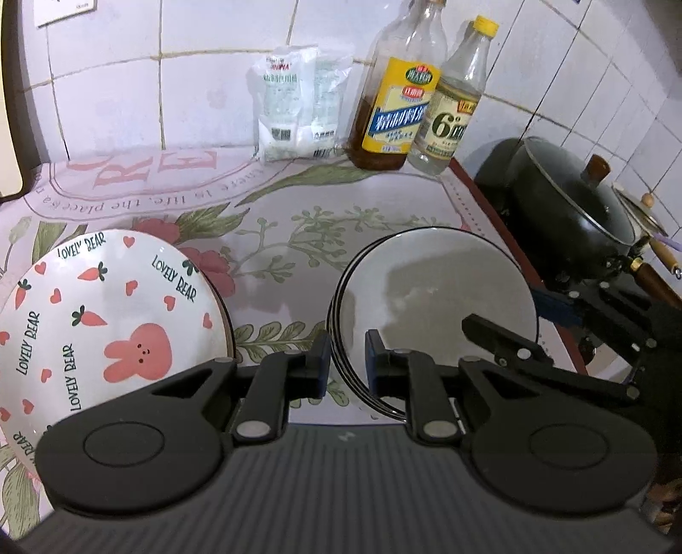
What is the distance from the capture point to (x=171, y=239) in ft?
0.90

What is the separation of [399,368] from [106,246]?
0.770 feet

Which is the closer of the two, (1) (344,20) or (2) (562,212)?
(1) (344,20)

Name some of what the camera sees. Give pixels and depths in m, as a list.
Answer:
- bunny bowls (107, 315): 0.189 m

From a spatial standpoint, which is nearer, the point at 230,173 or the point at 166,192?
the point at 166,192

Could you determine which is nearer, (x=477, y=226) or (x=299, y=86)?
(x=299, y=86)

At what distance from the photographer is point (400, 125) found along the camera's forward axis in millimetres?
371

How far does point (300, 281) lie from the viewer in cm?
28.1

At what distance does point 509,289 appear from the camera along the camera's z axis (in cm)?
18.2

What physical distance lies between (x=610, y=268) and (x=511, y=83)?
33.1 centimetres

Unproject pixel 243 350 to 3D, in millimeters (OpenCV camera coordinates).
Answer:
(-76, 65, 229)

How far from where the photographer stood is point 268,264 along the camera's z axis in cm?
28.3

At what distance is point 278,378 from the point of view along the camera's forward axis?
0.08 m

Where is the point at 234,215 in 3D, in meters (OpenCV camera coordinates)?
(-0.111, -0.050, 0.310)

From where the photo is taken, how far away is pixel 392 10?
0.29m

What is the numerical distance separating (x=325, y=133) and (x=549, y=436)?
38.0cm

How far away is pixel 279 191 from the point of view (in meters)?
0.34

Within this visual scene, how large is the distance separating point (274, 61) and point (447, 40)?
0.23 metres
